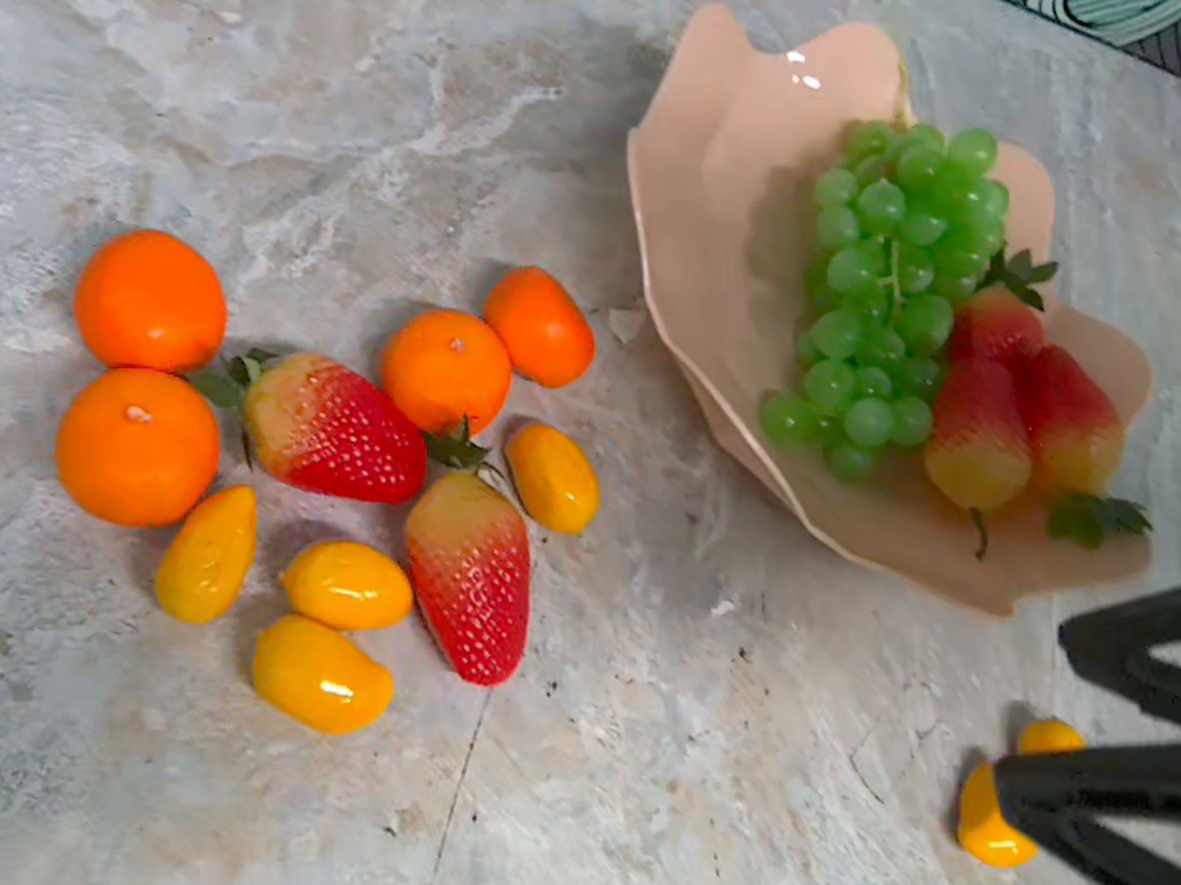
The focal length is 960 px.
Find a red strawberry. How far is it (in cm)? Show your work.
Position in the image: (467, 540)
Opposite edges: (415, 586), (528, 571)
Size in pixels = sqrt((528 - 415)^2 + (586 - 571)^2) = 114 px
Real size ≈ 3.5 cm
Depth = focal length * real size / size in pixels = 960 * 3.5 / 114 = 29.5 cm
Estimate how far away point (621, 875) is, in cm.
29.6
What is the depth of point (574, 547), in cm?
33.6
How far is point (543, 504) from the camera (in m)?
0.322
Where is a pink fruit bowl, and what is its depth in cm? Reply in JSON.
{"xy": [734, 142], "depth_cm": 41.5}
